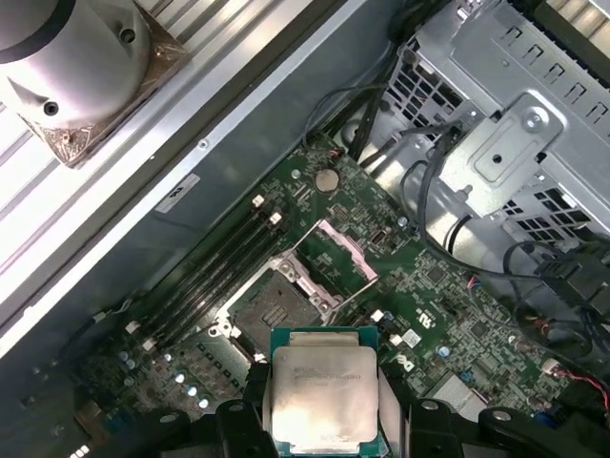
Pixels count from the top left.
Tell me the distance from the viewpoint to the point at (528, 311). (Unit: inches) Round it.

13 inches

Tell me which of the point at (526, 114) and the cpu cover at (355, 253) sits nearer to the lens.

the point at (526, 114)

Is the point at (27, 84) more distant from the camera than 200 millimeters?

yep

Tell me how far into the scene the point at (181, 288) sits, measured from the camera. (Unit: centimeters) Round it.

32 centimeters

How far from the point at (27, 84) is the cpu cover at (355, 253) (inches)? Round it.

12 inches

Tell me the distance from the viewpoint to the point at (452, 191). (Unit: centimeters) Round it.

25 centimeters

